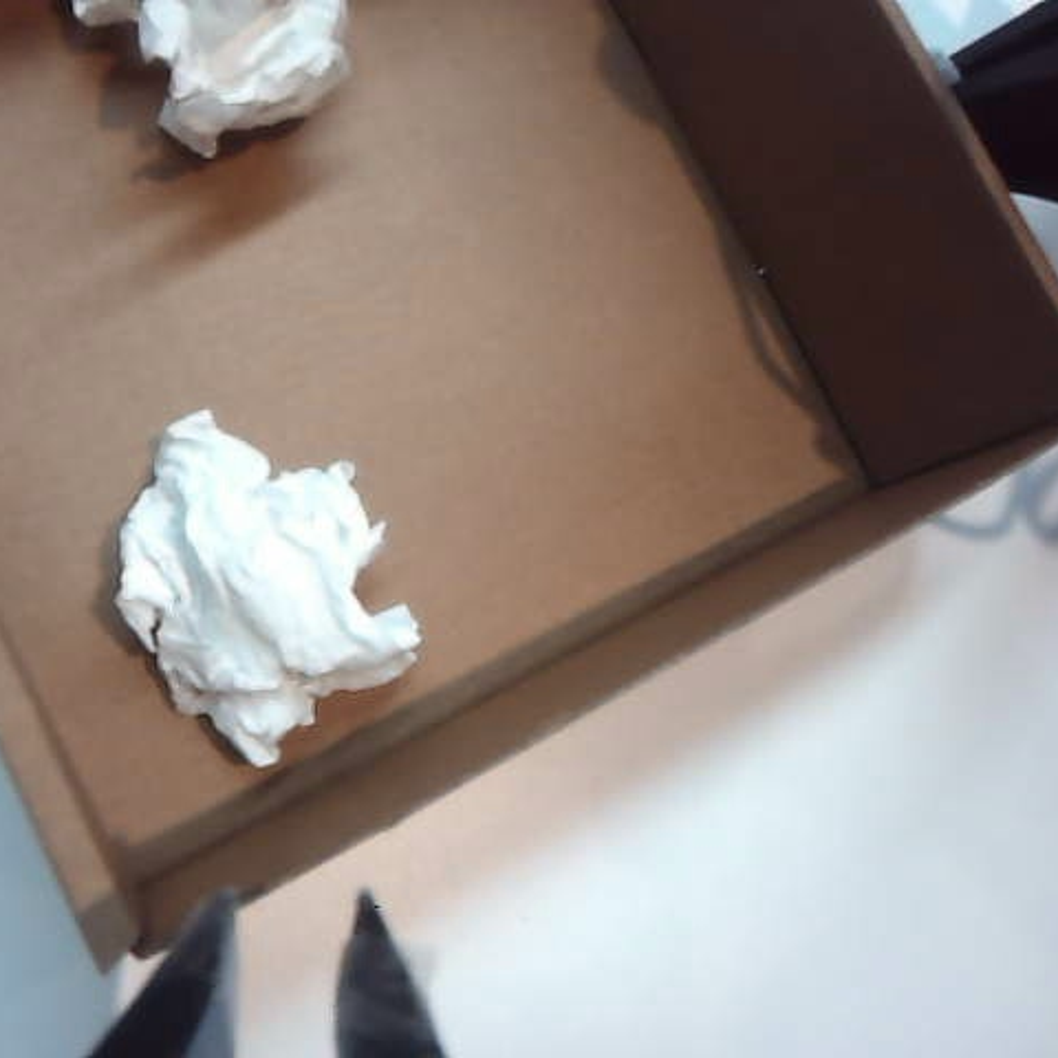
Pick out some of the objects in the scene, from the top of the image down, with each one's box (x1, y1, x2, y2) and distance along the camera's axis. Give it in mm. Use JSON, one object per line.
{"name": "crumpled white tissue", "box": [73, 0, 348, 159], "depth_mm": 193}
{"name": "crumpled white tissue", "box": [115, 410, 421, 765], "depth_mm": 166}

